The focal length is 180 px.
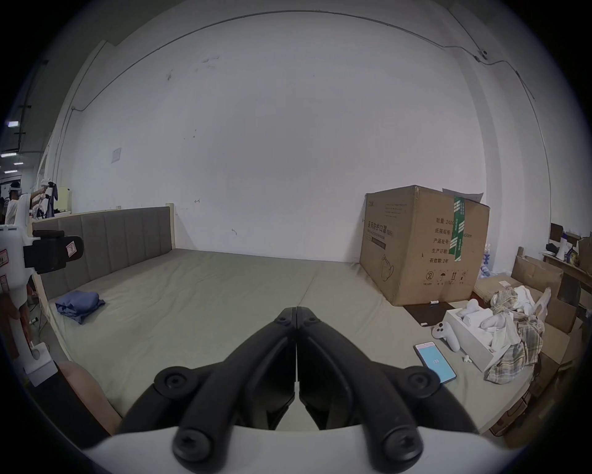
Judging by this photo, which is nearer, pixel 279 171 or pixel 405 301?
pixel 405 301

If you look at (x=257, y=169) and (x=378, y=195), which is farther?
(x=257, y=169)

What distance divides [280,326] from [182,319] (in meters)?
0.567

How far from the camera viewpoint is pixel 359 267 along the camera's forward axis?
3.644 ft

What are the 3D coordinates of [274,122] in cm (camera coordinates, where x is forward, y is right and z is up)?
(109.4, -15.7, 82.9)

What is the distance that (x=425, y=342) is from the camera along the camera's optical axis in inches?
15.32

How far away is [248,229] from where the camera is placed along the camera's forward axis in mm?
1240

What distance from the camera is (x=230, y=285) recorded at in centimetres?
75.4

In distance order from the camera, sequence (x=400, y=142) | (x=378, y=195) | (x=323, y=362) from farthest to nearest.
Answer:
1. (x=400, y=142)
2. (x=378, y=195)
3. (x=323, y=362)

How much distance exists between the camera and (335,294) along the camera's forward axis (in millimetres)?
727

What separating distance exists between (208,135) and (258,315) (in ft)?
4.400

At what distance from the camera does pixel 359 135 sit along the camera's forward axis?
1.071 meters

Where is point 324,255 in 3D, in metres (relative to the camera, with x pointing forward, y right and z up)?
(1.237, 0.203, -0.133)

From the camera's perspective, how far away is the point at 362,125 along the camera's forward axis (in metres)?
1.052

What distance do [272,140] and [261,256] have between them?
2.746 feet

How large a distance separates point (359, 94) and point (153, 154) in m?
1.861

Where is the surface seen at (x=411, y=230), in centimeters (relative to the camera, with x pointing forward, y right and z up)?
(57.7, 44.1, 2.5)

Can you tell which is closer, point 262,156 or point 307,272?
point 307,272

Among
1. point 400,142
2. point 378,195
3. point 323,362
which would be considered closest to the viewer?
point 323,362

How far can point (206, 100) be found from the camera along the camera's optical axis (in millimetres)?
1069

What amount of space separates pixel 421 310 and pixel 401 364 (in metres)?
0.351

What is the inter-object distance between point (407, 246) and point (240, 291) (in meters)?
0.713

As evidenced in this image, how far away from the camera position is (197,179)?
1.196m
